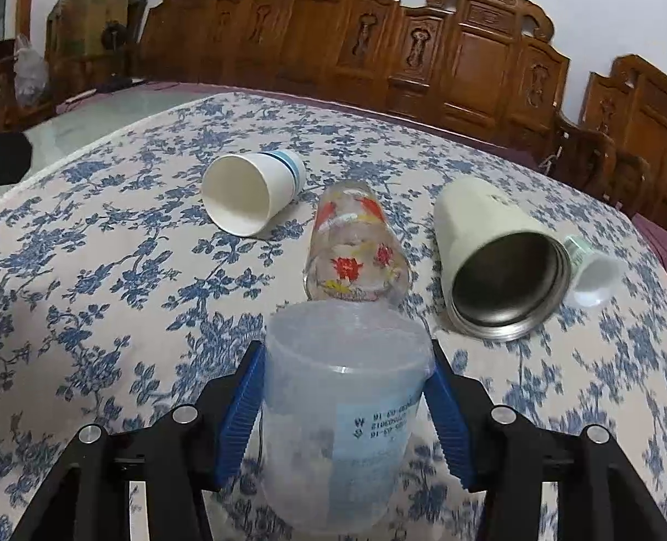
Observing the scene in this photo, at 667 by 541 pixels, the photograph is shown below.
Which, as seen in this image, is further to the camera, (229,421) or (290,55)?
(290,55)

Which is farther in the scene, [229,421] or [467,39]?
[467,39]

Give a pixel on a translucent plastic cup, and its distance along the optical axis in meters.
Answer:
(340, 411), 0.088 meters

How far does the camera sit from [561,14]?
0.801 metres

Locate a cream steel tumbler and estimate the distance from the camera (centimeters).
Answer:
(499, 258), 23.3 centimeters

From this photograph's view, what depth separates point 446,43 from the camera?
3.377ft

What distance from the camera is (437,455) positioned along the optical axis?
157 mm

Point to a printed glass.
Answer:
(356, 246)

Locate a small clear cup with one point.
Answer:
(592,272)

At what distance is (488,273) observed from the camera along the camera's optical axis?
0.236 meters

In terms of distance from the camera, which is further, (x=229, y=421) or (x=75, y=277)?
(x=75, y=277)

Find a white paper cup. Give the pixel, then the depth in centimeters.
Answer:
(248,192), 26.3 centimeters

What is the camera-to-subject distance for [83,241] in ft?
0.805

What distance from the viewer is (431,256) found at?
0.297 metres

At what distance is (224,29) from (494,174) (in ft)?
4.808

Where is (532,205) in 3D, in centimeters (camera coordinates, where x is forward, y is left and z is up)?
(44.1, -30.0, 9.7)

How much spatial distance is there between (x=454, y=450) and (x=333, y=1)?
5.047 feet

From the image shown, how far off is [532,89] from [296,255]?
126.0 cm

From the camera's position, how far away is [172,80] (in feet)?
4.655

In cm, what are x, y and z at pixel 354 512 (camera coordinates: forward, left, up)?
(9.9, -0.7, -8.7)

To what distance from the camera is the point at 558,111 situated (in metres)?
0.976

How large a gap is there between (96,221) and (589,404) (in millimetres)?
455
